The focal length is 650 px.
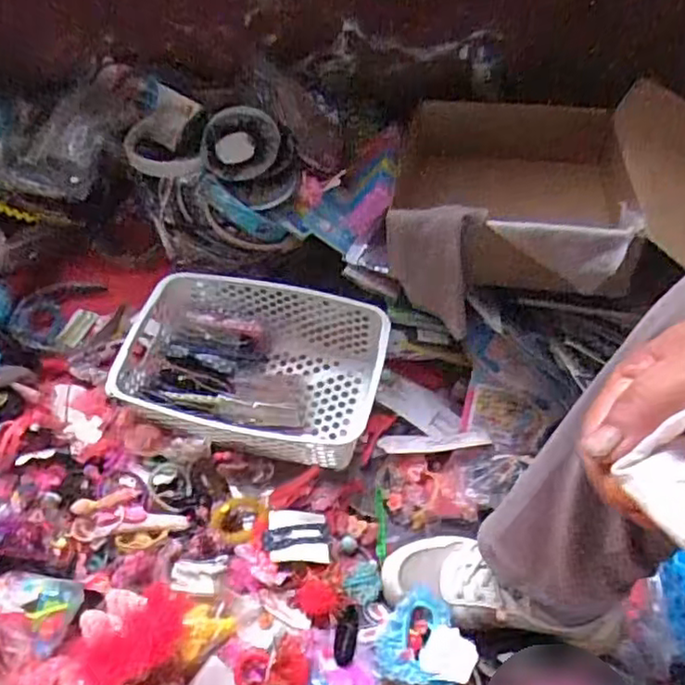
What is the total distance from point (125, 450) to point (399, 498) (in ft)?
1.058

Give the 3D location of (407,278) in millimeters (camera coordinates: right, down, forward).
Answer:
(74, -73, 735)

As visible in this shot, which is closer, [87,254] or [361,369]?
[361,369]

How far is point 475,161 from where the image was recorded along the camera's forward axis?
96.5 centimetres

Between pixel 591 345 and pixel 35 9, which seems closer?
pixel 591 345

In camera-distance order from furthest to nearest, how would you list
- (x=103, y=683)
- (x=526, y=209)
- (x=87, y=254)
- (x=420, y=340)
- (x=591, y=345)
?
(x=526, y=209)
(x=87, y=254)
(x=420, y=340)
(x=591, y=345)
(x=103, y=683)

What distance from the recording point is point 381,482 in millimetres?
747

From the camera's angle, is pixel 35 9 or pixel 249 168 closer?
pixel 249 168

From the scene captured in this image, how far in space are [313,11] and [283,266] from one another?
39.9 cm

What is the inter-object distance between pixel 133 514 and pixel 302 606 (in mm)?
196

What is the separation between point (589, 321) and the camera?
75.5cm

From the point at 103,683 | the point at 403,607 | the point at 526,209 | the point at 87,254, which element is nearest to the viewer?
the point at 103,683

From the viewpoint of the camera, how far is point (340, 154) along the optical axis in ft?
2.947

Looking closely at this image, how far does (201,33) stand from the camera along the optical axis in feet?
3.300

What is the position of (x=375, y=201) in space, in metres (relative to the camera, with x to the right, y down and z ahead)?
(0.042, -0.177, 0.811)

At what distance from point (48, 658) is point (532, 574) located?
42.4cm

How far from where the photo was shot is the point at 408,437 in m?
0.787

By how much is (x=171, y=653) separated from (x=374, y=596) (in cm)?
21.3

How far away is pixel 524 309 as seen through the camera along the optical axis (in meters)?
0.749

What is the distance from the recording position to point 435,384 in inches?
32.63

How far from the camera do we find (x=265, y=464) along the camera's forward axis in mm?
753

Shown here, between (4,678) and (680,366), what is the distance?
22.07 inches

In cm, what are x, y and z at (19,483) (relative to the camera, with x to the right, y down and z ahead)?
(-35.9, 15.7, 71.7)
